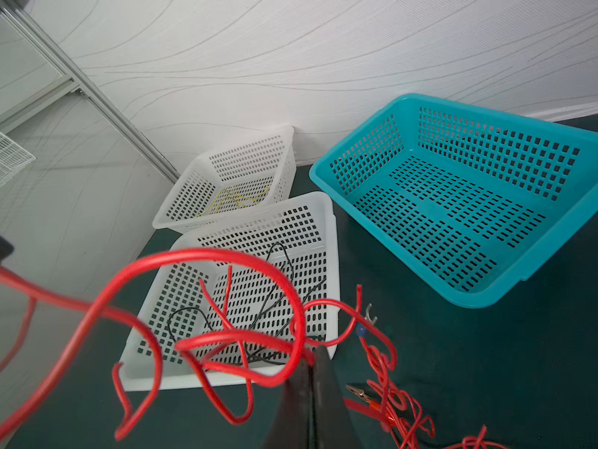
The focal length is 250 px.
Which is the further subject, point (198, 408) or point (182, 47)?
point (182, 47)

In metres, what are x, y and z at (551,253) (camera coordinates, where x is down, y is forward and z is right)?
(0.027, 0.246, 0.255)

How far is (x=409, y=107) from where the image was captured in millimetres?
506

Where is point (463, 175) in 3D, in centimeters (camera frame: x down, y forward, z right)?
(-8.6, 45.9, 30.8)

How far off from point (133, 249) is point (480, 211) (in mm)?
897

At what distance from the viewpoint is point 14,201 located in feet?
1.856

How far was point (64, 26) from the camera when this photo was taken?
0.586 m

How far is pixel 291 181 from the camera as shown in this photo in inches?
25.70

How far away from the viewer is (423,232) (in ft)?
1.401

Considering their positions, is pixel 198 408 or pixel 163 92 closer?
pixel 198 408

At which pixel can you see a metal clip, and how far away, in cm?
(356, 390), 32.8 cm

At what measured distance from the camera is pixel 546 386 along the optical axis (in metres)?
0.262

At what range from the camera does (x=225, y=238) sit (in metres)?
0.520

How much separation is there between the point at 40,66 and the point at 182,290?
1.967ft

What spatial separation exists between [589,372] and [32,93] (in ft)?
3.446

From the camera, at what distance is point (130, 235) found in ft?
2.576

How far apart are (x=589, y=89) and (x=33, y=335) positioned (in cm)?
119.7

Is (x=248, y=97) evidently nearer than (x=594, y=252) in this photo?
No
